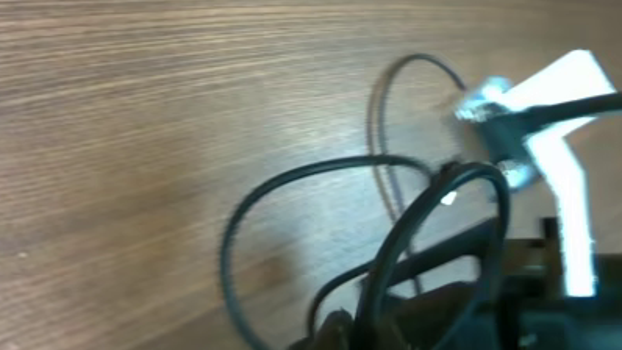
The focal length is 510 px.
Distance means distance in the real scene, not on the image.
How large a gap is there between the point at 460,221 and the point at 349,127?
4.43 inches

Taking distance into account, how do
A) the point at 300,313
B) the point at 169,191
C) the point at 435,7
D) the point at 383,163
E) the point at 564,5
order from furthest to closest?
the point at 564,5, the point at 435,7, the point at 383,163, the point at 300,313, the point at 169,191

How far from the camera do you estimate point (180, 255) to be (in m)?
0.235

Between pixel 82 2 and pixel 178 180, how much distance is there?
0.282 feet

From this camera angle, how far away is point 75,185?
215 mm

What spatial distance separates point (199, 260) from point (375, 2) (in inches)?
7.78

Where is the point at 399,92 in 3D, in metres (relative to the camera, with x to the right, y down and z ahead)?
(0.058, -0.054, 0.328)

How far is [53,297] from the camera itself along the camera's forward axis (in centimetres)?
20.6

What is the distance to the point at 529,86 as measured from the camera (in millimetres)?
162

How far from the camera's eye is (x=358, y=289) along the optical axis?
0.289 meters

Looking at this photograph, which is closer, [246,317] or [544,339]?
[544,339]

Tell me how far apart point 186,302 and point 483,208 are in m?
0.227

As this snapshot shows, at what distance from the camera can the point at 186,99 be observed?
0.245 metres

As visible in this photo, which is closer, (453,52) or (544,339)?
(544,339)

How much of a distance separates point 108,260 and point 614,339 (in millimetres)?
190

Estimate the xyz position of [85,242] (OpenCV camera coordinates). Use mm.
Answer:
(-90, 27, 214)

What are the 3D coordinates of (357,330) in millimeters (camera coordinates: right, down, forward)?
(9, 29, 95)

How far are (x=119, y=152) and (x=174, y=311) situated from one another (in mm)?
73

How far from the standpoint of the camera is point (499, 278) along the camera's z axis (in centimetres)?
15.8

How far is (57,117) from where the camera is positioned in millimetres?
213

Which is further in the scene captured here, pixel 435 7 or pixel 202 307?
pixel 435 7

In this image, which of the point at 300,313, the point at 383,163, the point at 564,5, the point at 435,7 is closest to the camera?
the point at 300,313

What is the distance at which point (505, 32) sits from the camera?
1.353 ft
